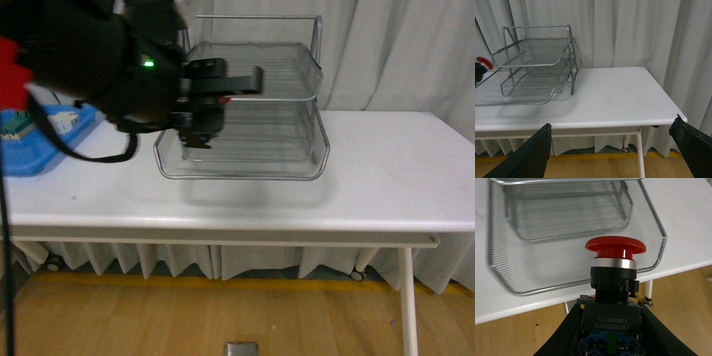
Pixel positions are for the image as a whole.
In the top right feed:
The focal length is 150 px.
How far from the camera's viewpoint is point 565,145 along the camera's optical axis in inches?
43.98

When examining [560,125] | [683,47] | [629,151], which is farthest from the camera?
[629,151]

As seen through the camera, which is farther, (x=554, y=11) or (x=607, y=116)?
(x=554, y=11)

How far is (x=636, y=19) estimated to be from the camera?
70.2cm

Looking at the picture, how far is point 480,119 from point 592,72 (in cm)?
51.7

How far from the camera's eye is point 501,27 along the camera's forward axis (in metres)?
0.678

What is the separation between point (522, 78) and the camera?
732 millimetres

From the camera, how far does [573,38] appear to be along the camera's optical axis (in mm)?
740

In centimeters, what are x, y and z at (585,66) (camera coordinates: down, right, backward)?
(-13.7, -4.6, -83.8)

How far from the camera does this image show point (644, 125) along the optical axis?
0.489 metres

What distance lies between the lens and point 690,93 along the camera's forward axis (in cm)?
86.1

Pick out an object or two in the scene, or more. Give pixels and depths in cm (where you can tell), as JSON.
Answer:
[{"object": "rack", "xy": [534, 55], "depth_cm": 66.4}, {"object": "red cap", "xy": [485, 61]}]

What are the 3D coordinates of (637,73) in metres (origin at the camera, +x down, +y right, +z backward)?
(-0.090, 0.229, -0.772)

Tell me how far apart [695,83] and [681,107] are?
0.508 ft

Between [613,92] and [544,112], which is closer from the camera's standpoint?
[544,112]

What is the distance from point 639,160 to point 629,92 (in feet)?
1.027

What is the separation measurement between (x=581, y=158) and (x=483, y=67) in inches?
38.08

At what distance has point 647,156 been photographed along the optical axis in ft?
3.796
